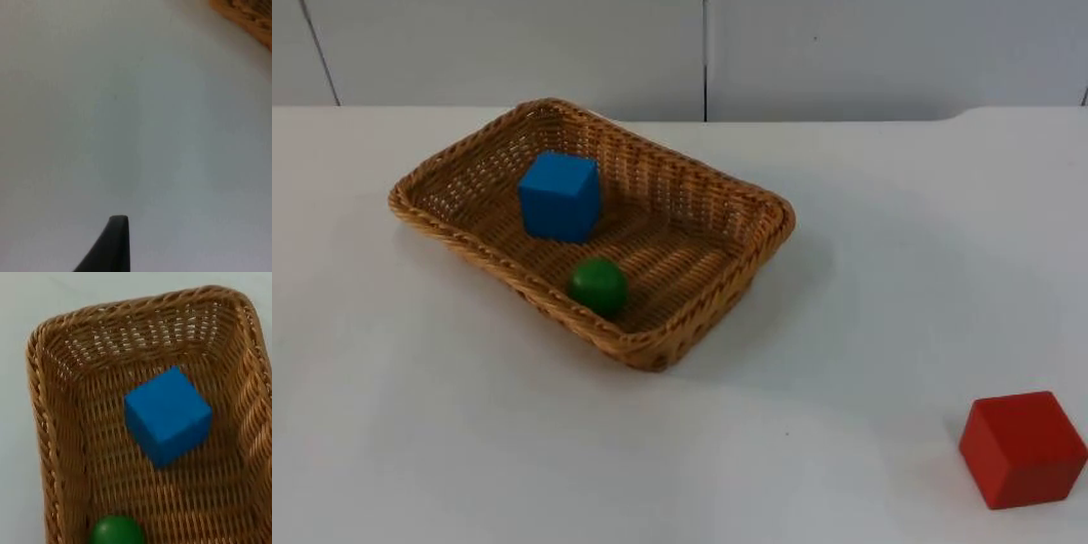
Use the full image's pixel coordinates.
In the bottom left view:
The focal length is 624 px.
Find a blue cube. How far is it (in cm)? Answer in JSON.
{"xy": [168, 415], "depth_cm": 47.4}
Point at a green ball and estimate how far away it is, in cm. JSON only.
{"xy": [115, 543], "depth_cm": 44.6}
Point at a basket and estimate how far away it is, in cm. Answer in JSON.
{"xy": [43, 434], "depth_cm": 47.8}
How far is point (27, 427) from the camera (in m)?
0.55
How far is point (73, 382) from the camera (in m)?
0.55
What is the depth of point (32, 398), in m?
0.49
